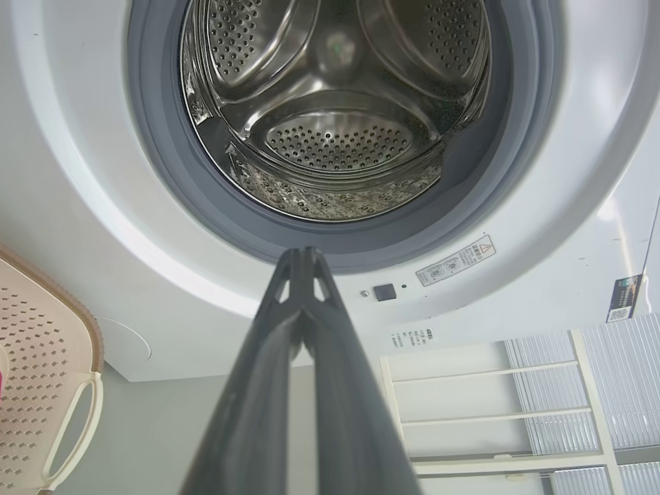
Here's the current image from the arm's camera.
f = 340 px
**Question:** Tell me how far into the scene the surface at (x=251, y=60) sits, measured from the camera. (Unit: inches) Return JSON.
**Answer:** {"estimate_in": 23.5}

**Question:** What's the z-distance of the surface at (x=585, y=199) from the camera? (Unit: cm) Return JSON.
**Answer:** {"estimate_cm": 29.7}

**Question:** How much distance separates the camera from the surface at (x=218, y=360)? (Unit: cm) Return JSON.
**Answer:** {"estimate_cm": 47.4}

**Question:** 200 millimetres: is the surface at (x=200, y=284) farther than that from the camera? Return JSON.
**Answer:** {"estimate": true}

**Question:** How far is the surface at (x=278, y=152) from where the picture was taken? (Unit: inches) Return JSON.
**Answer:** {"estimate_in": 27.8}

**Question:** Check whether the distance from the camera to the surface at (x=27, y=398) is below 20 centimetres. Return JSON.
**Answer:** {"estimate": false}

